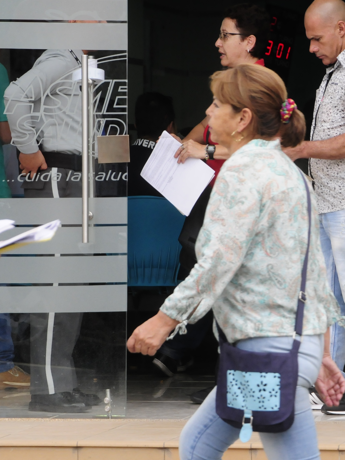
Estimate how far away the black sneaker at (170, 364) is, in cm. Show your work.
Edges: (152, 360), (192, 366)
Physical size parallel to the image plane ≈ 18.5 cm
Apparent size = √((192 - 152)² + (366 - 360)²) = 40 px
Focal length ≈ 3910 px
Depth = focal length × physical size / apparent size = 3910 × 18.5 / 40 = 1808.4 cm
